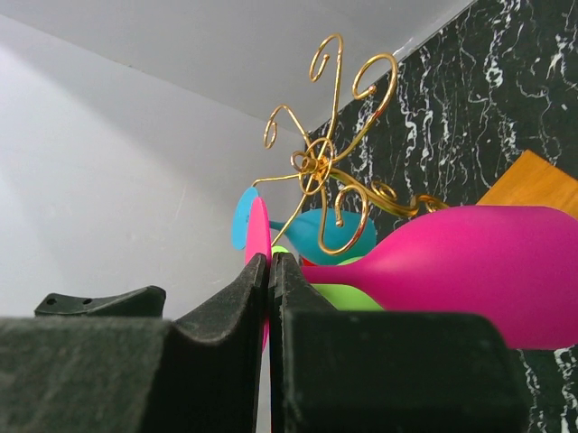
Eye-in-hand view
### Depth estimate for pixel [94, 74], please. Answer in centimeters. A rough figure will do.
About 82 cm.

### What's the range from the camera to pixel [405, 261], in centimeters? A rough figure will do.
Roughly 17 cm from the viewpoint.

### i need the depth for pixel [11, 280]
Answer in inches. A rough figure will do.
26 in or so.

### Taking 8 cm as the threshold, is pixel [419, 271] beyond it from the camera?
Yes.

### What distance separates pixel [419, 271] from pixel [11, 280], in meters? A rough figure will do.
Around 0.76 m.

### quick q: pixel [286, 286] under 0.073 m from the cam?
No.

